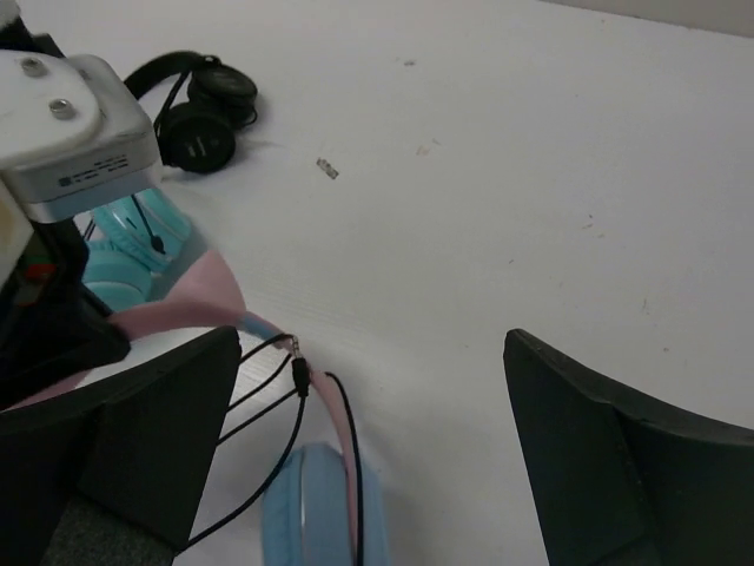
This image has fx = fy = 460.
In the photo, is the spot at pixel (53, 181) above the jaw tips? Yes.
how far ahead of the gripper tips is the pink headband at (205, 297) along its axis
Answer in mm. The remaining forward travel before the fingers are even with the pink headband at (205, 297) is 76 millimeters.
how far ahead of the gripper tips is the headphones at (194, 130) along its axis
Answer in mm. The remaining forward travel before the fingers are even with the headphones at (194, 130) is 306 millimeters.
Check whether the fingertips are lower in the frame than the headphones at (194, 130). Yes.
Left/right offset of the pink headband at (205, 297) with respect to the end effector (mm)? Compared with the fingertips, the pink headband at (205, 297) sits off to the side by 96 millimeters left.
